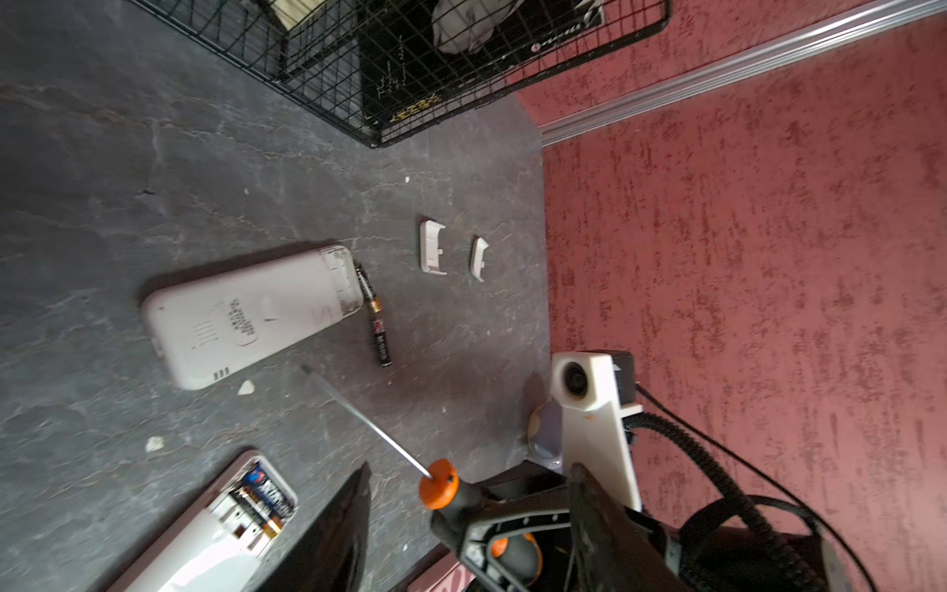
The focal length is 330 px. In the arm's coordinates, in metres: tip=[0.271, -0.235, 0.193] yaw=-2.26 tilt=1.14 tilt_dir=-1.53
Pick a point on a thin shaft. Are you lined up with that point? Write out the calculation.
Thin shaft: pixel (327, 387)
Where the gripper would land, going straight down: (189, 426)
Error right in the picture ≈ 0.081 m
Error up in the picture ≈ 0.015 m
Picture right, in the arm's axes = (cos(yaw), sin(yaw)) = (cos(-2.26), sin(-2.26)) = (-0.636, -0.772)
Picture up, in the arm's axes = (-sin(yaw), cos(yaw)) = (0.772, -0.636)
Move = error right * picture right + error up * picture up = 0.081 * (-0.636, -0.772) + 0.015 * (0.772, -0.636) = (-0.040, -0.072) m
New position = tip + move = (0.271, -0.235) + (-0.040, -0.072) = (0.231, -0.307) m
Distance to move = sqrt((-0.040)^2 + (-0.072)^2) = 0.082 m
Lined up (within 0.02 m)? 0.082 >= 0.02, so no
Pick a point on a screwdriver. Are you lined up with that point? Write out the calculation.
Screwdriver: pixel (449, 496)
Where the gripper would land, going straight down: (189, 426)
Error right in the picture ≈ 0.042 m
Error up in the picture ≈ -0.021 m
Picture right, in the arm's axes = (cos(yaw), sin(yaw)) = (cos(-2.26), sin(-2.26)) = (-0.636, -0.772)
Picture up, in the arm's axes = (-sin(yaw), cos(yaw)) = (0.772, -0.636)
Move = error right * picture right + error up * picture up = 0.042 * (-0.636, -0.772) + (-0.021) * (0.772, -0.636) = (-0.043, -0.019) m
New position = tip + move = (0.271, -0.235) + (-0.043, -0.019) = (0.228, -0.254) m
Distance to move = sqrt((-0.043)^2 + (-0.019)^2) = 0.047 m
Lined up (within 0.02 m)? 0.047 >= 0.02, so no
